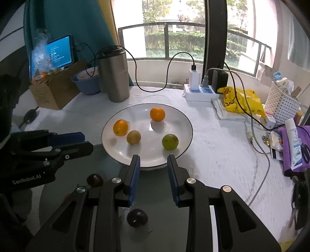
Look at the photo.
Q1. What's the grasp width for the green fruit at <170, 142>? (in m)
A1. About 0.030 metres, judging by the image.

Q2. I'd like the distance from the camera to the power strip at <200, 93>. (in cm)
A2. It's about 32.7 centimetres away.

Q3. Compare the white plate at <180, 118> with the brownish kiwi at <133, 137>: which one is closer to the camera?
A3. The brownish kiwi, I think.

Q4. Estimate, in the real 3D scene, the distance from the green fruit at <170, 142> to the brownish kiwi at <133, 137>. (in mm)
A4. I get 67 millimetres.

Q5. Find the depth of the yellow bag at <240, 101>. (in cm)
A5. Estimated at 23.2 centimetres.

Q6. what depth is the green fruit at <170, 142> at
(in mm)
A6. The depth is 199 millimetres.

